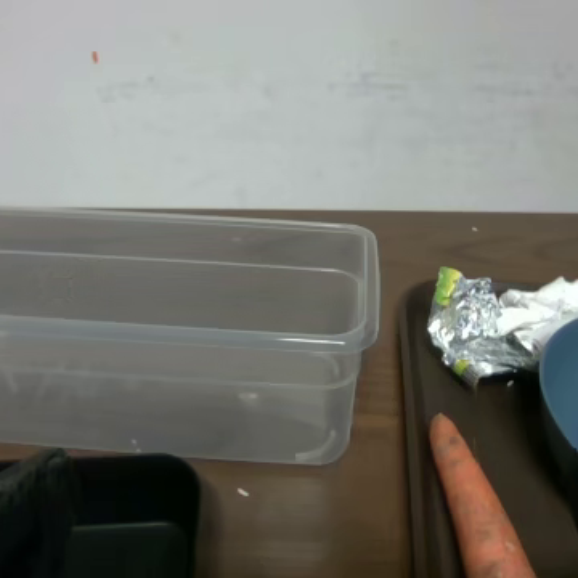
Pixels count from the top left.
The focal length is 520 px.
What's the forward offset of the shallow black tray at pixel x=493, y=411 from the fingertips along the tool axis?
0.200 m
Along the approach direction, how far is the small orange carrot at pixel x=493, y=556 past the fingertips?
0.083 m
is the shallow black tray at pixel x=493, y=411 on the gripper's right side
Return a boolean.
True
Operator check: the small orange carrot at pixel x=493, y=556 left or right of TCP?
Right
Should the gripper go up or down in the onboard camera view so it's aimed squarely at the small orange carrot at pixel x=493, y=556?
Down
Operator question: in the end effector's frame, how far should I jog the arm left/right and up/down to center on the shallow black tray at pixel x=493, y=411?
Right by 0.110 m, down by 0.149 m
